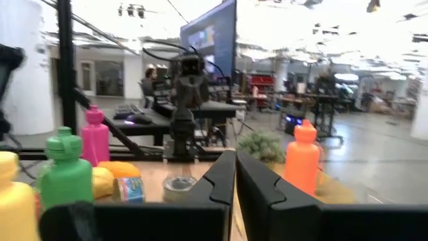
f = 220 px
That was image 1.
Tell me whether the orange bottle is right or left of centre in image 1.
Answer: Right.
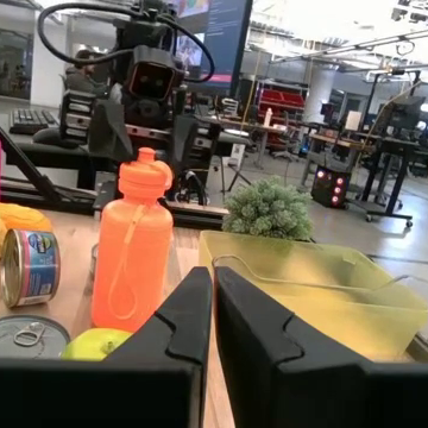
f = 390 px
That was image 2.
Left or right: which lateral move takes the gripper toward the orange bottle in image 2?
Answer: Left.
